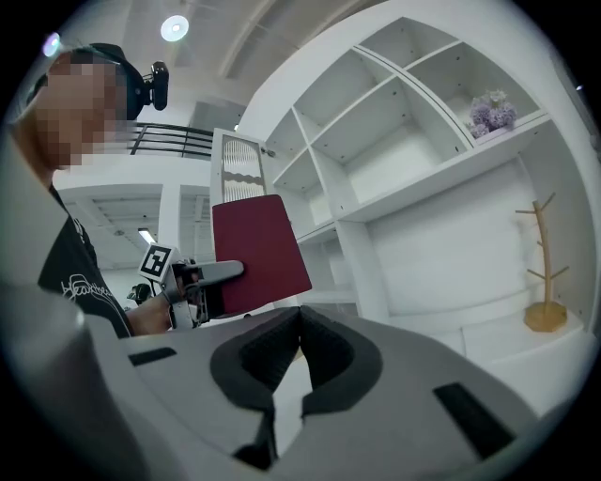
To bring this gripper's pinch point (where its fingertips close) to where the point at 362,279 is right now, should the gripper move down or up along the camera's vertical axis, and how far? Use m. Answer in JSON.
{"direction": "down", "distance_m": 0.078}

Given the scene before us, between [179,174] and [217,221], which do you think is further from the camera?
[179,174]

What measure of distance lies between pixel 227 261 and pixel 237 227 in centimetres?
7.2

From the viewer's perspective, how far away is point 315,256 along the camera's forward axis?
70.7 centimetres

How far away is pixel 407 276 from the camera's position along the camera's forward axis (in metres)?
0.47

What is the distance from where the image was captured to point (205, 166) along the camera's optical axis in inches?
62.80

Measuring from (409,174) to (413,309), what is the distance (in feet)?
1.74

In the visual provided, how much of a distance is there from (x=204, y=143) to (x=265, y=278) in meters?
3.03

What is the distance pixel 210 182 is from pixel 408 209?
0.77 m

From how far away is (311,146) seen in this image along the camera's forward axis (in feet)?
1.61

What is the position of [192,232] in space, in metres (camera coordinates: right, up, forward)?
(-1.779, 0.099, 1.979)

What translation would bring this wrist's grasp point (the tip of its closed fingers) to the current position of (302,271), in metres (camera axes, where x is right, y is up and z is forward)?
(0.010, -0.005, 0.143)

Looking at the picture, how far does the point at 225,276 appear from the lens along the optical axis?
20.7 centimetres

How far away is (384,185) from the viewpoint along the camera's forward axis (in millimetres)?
519

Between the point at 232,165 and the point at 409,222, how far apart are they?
2.564 feet

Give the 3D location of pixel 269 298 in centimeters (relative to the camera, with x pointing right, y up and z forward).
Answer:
(-5.1, -9.8, 22.0)

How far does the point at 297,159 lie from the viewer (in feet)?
1.82

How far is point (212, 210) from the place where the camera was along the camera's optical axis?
26.7 cm

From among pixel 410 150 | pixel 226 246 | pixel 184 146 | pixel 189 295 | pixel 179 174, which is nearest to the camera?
pixel 189 295

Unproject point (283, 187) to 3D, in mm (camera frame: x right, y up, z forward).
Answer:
(-97, 275, 732)

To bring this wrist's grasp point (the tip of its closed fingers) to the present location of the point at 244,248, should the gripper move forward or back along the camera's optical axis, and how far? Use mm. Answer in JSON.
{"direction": "forward", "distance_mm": 138}

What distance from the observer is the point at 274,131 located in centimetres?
67.9

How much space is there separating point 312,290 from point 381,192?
52.6cm

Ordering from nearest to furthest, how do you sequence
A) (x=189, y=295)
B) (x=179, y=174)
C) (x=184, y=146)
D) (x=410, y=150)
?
(x=189, y=295)
(x=410, y=150)
(x=179, y=174)
(x=184, y=146)

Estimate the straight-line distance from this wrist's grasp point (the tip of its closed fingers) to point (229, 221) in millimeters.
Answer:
222

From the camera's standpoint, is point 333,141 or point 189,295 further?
point 333,141

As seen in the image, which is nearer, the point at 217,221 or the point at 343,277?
the point at 217,221
